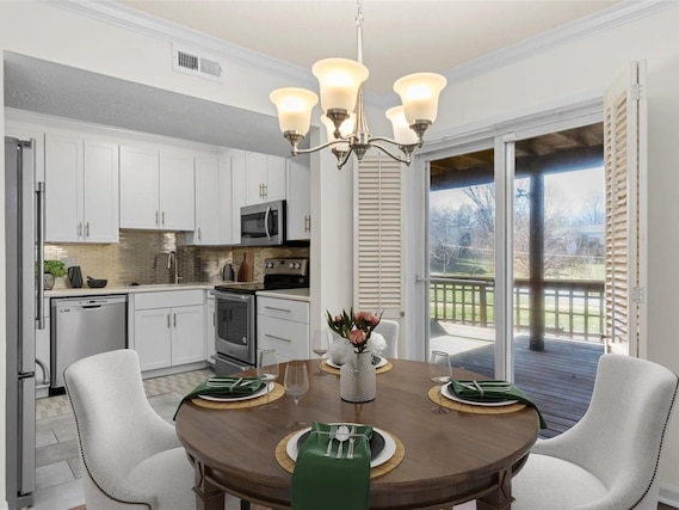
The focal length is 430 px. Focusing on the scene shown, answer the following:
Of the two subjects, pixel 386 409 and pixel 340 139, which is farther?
pixel 340 139

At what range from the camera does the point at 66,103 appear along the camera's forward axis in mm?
2683

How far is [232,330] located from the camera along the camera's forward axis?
14.4 feet

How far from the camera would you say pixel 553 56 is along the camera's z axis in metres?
2.63

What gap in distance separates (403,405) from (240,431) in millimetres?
559

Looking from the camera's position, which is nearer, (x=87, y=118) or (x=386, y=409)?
(x=386, y=409)

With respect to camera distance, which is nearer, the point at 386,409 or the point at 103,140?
the point at 386,409

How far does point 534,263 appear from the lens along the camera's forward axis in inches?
118

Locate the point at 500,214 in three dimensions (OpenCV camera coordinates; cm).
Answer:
(113, -28, 301)

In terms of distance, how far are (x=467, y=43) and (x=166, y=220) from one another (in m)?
3.67

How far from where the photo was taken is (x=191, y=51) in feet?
8.55

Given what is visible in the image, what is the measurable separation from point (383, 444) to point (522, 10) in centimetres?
231

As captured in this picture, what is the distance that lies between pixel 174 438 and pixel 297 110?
1422 millimetres

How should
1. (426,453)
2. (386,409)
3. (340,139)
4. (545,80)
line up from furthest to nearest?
(545,80), (340,139), (386,409), (426,453)

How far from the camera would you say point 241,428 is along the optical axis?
130 centimetres

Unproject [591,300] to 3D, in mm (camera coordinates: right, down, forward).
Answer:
(1722, 310, 2930)

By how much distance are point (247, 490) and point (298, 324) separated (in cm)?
252

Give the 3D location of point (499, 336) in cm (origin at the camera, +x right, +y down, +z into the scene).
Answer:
(112, 57, 300)

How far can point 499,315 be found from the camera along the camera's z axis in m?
3.00

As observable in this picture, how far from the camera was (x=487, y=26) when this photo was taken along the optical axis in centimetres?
246

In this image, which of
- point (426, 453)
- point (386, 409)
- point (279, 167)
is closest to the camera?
point (426, 453)

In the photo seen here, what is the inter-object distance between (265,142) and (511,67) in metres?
1.92

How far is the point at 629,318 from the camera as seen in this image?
6.70 ft
